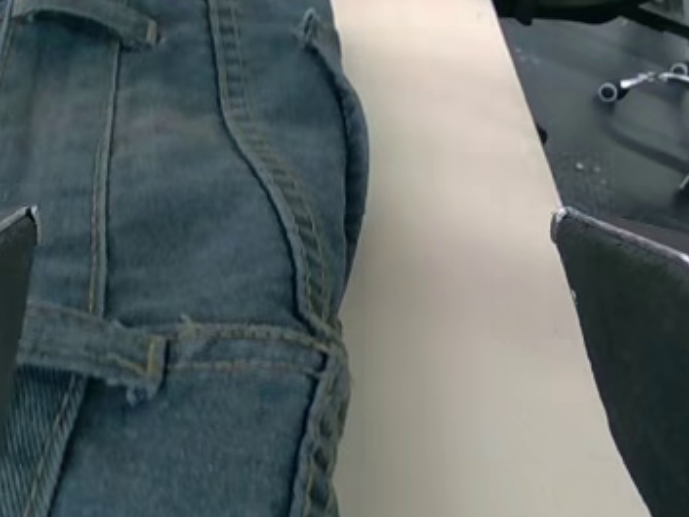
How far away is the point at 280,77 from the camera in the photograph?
10.70 inches

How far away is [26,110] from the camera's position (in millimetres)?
229

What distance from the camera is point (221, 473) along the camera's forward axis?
0.494ft

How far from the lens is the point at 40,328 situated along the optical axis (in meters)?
0.155

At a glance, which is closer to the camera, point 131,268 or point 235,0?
point 131,268

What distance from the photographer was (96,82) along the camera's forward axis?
0.246 m

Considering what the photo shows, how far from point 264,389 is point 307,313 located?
0.083ft

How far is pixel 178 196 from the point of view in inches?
8.05

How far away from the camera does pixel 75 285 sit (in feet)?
0.567

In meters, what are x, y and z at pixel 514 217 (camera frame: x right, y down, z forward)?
(0.059, -0.015, 0.283)

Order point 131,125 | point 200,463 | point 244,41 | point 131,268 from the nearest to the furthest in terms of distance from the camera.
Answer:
point 200,463
point 131,268
point 131,125
point 244,41

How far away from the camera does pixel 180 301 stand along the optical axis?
17.6cm

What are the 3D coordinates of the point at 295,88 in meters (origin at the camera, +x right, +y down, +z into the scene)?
(-0.017, -0.060, 0.270)

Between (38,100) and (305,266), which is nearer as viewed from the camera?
(305,266)

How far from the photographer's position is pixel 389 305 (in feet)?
0.777

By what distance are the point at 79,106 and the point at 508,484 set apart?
0.538ft

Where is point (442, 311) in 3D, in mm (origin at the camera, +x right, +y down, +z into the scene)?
(28, 15, 240)

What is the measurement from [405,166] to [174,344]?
143 millimetres

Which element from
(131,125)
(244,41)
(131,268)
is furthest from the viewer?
(244,41)

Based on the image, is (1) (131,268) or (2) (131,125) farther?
(2) (131,125)

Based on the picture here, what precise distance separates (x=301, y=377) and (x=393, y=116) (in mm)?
162

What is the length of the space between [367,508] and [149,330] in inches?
2.66

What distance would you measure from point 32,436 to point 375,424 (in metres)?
0.091
